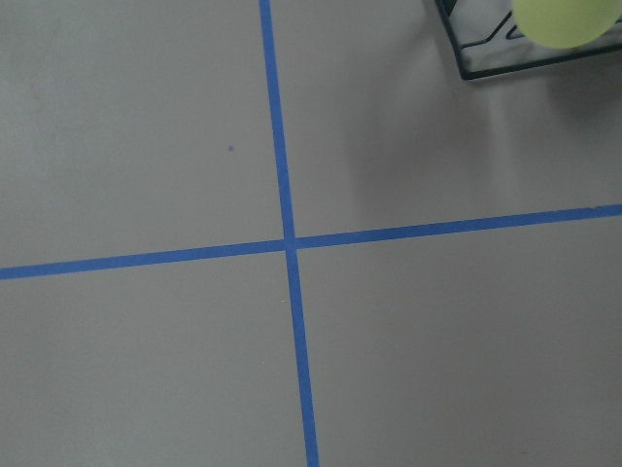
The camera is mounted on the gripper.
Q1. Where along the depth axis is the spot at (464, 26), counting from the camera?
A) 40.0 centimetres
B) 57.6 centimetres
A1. A) 40.0 centimetres

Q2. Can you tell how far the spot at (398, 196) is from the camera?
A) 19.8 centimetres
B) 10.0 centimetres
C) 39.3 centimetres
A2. C) 39.3 centimetres

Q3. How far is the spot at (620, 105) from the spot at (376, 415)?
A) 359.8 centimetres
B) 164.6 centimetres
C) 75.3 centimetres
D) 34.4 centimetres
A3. D) 34.4 centimetres

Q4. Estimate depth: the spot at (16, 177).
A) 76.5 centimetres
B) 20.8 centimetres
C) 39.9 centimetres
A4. C) 39.9 centimetres

